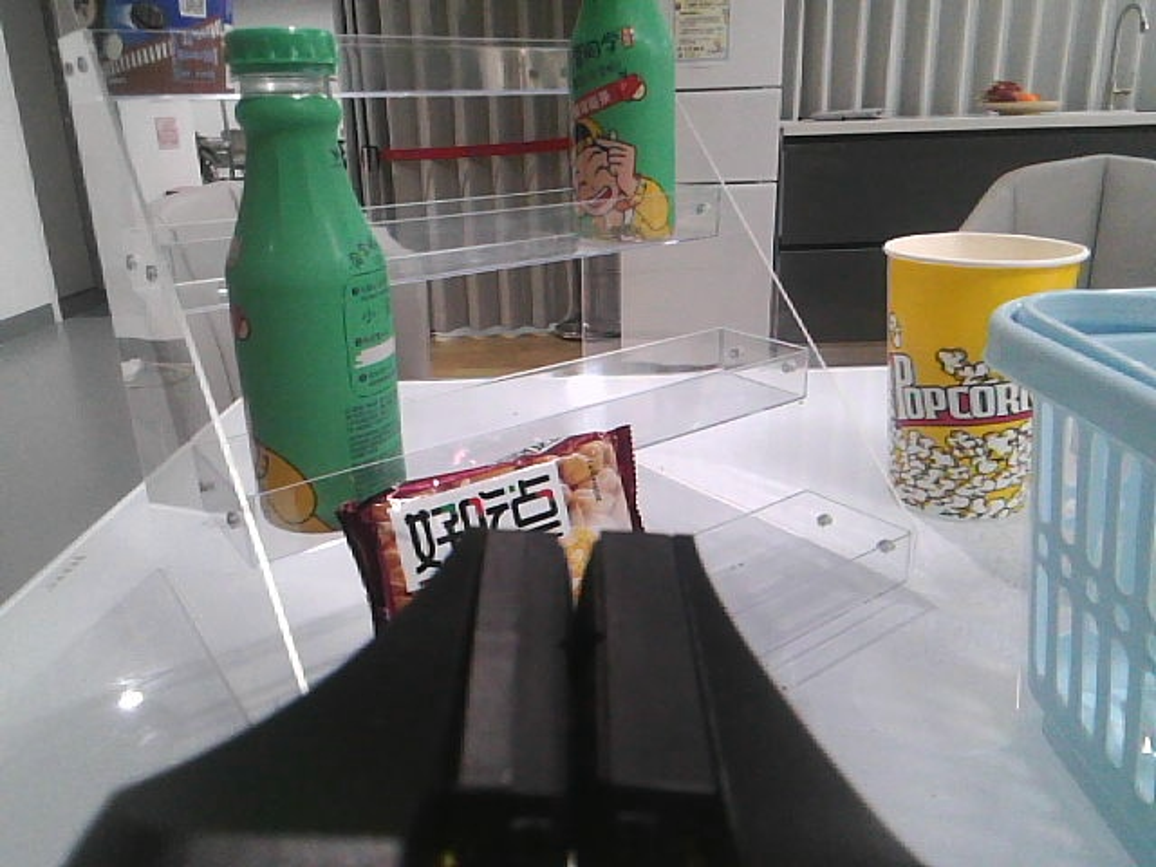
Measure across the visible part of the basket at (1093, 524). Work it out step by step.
Real size ~ 20.3 cm
Edge pixels: (1071, 289), (1071, 772)
Size in the image = 772 - 289 = 483 px
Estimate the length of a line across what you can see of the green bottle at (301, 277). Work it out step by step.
Real size ~ 6.4 cm
Edge pixels: (226, 288), (385, 265)
Size in the image = sqrt((385 - 226)**2 + (288 - 265)**2) = 161 px
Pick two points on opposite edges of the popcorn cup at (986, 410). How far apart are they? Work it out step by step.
Real size ~ 19.8 cm
Edge pixels: (986, 233), (986, 519)
Size in the image = 519 - 233 = 286 px
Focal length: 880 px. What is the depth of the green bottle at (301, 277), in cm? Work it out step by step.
Depth = focal length * real size / size in the image = 880 * 6.4 / 161 = 35.0 cm
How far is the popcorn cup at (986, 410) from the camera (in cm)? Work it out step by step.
Depth = focal length * real size / size in the image = 880 * 19.8 / 286 = 60.9 cm
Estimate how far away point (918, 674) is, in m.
0.442
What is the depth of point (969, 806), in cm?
35.9
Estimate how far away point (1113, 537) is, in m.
0.318
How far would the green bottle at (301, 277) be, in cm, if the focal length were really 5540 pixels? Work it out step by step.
Depth = focal length * real size / size in the image = 5540 * 6.4 / 161 = 220.2 cm
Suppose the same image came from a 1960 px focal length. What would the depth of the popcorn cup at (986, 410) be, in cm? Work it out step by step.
Depth = focal length * real size / size in the image = 1960 * 19.8 / 286 = 135.7 cm
